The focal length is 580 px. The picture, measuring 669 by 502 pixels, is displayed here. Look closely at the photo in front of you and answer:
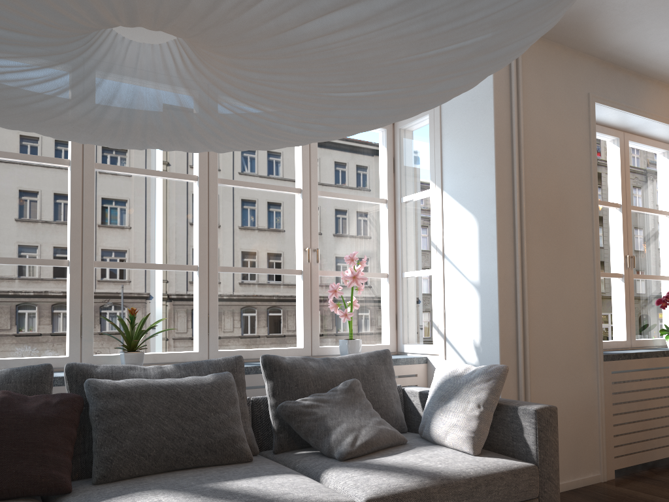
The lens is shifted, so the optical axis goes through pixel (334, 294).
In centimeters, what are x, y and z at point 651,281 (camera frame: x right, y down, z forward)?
(2579, -106, 4708)

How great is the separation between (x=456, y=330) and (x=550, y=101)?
5.09ft

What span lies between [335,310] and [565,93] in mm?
2029

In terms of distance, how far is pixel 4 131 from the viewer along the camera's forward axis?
51549mm

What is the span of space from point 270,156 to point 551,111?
51652mm

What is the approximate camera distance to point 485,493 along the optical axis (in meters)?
2.39

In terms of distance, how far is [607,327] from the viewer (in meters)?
46.0

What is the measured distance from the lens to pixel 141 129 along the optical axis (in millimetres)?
1180

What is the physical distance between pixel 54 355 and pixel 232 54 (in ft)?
188

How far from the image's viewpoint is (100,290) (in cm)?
5345

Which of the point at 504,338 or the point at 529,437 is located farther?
the point at 504,338

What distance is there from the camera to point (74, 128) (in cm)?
117

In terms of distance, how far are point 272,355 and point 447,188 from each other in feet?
5.26

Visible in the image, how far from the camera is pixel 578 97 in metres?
3.78

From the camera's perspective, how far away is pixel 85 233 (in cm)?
306

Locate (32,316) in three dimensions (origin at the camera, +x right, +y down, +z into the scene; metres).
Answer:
(-27.18, 1.94, 51.98)

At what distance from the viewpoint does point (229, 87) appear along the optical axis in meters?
1.02

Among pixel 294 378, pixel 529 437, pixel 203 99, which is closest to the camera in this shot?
pixel 203 99

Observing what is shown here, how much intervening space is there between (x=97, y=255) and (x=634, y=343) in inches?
2164

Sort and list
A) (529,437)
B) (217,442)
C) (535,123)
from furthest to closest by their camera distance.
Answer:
(535,123)
(529,437)
(217,442)

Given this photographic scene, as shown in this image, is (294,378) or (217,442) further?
(294,378)

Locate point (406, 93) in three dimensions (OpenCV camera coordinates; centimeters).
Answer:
(13, -37, 105)

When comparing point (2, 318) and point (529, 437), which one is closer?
point (529, 437)
